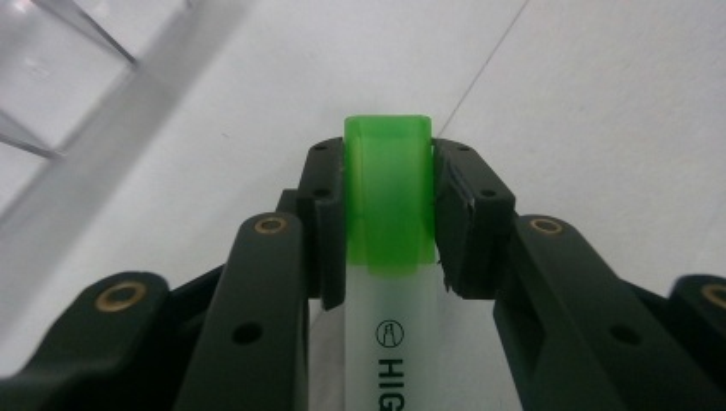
Of the spot at pixel (x=586, y=228) and the spot at pixel (x=505, y=199), the more remote from the camera is the spot at pixel (x=586, y=228).
Ranking the spot at pixel (x=71, y=276) and the spot at pixel (x=528, y=225) by depth, the farther comes out as the spot at pixel (x=71, y=276).
The estimated depth of the spot at pixel (x=435, y=29) from the camera is 135 millimeters.
The z-distance from the camera to the spot at pixel (x=670, y=249) is 122 millimeters.
Straight-line distance, the spot at pixel (x=586, y=228) to the spot at pixel (x=670, y=249): 28 millimeters.
Judging by eye, the spot at pixel (x=709, y=232) is 123 millimeters from the camera.
